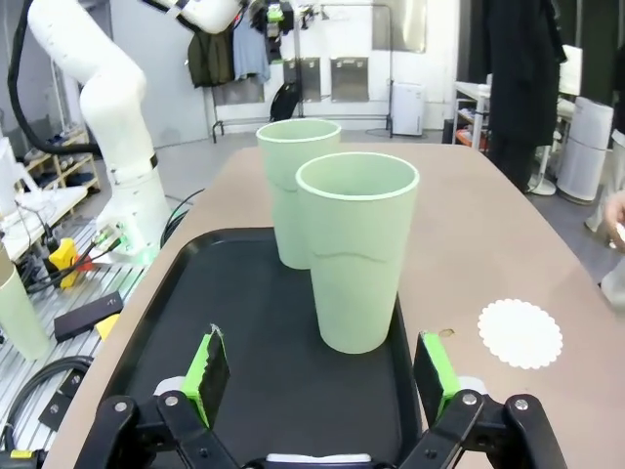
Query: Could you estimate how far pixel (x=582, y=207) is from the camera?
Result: roughly 2.33 m
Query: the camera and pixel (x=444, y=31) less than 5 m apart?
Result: yes
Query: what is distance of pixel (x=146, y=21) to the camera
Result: roughly 3.09 m
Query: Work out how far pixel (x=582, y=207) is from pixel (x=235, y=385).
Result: roughly 3.07 m
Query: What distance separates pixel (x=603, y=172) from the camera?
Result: roughly 2.44 m
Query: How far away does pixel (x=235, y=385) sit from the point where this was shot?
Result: roughly 0.28 m
